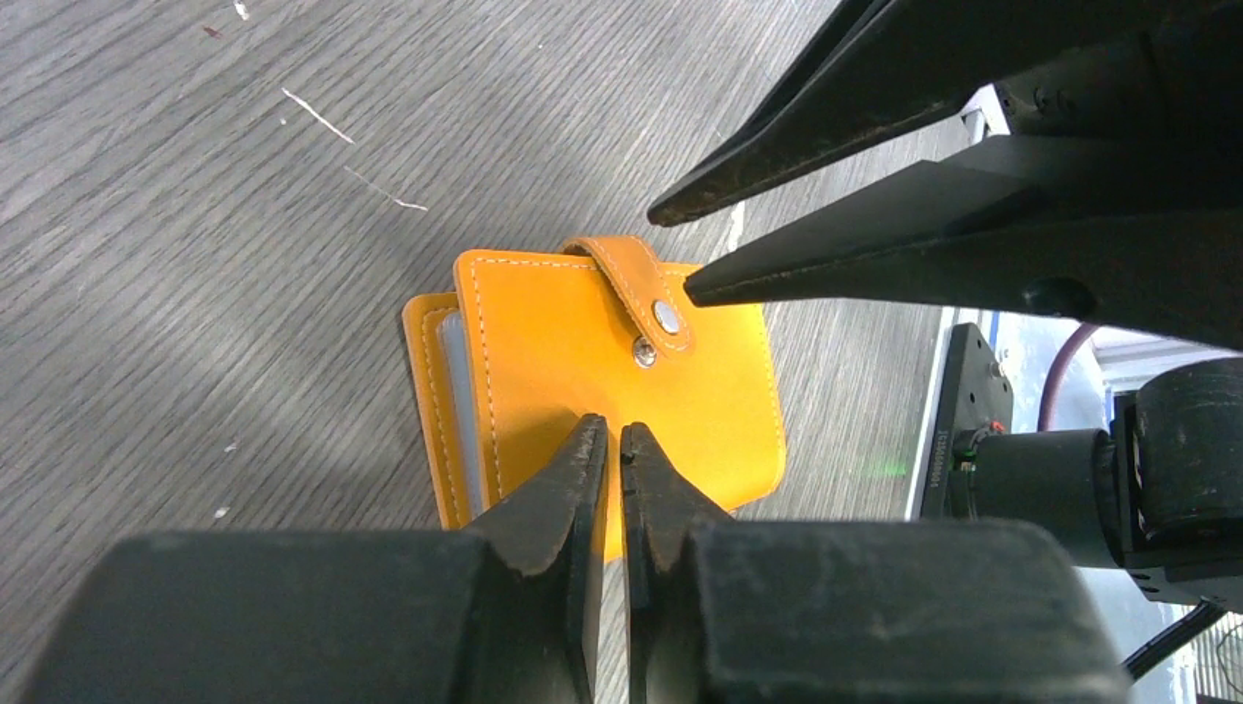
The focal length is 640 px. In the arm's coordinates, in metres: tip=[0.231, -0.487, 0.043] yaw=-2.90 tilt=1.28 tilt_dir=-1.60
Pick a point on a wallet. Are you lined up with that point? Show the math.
Wallet: at (567, 336)
Where the gripper would land if lowered straight down: (551, 444)
Error right in the picture ≈ -0.011 m (measured parallel to the ground, though from here the point appears right of the landing spot)
Error up in the picture ≈ 0.021 m
Picture right, in the arm's axes = (cos(yaw), sin(yaw)) = (cos(-2.90), sin(-2.90)) = (-0.971, -0.239)
Picture up, in the arm's axes = (-sin(yaw), cos(yaw)) = (0.239, -0.971)
Move = error right × picture right + error up × picture up = -0.011 × (-0.971, -0.239) + 0.021 × (0.239, -0.971) = (0.016, -0.018) m
New position = tip + move = (0.231, -0.487) + (0.016, -0.018) = (0.247, -0.505) m
Length of the move = √(0.016² + (-0.018)²) = 0.024 m
Lined up (within 0.02 m)? 0.024 ≥ 0.02, so no
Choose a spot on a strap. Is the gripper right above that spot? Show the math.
Strap: at (623, 255)
Where the gripper would land if lowered straight down: (551, 444)
Error right in the picture ≈ 0.004 m
Error up in the picture ≈ 0.046 m
Picture right, in the arm's axes = (cos(yaw), sin(yaw)) = (cos(-2.90), sin(-2.90)) = (-0.971, -0.239)
Picture up, in the arm's axes = (-sin(yaw), cos(yaw)) = (0.239, -0.971)
Move = error right × picture right + error up × picture up = 0.004 × (-0.971, -0.239) + 0.046 × (0.239, -0.971) = (0.007, -0.046) m
New position = tip + move = (0.231, -0.487) + (0.007, -0.046) = (0.238, -0.533) m
Length of the move = √(0.007² + (-0.046)²) = 0.047 m
Lined up (within 0.02 m)? 0.047 ≥ 0.02, so no
